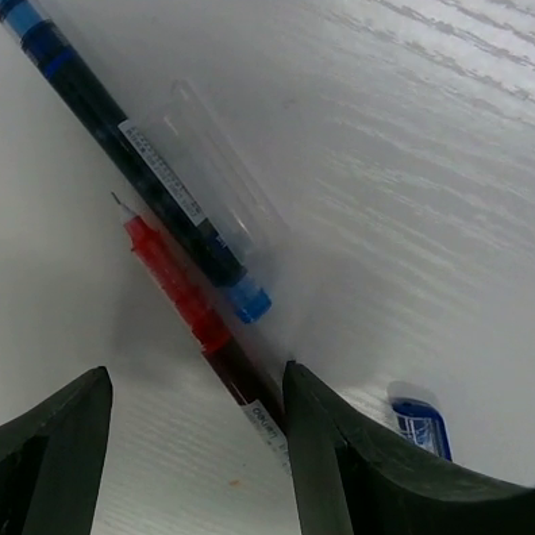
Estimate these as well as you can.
Relative distance to fingertips: is the red pen @ (x=226, y=357) or the blue pen @ (x=45, y=46) closer?
Of the red pen @ (x=226, y=357) and the blue pen @ (x=45, y=46), the one closer to the gripper's fingertips is the red pen.

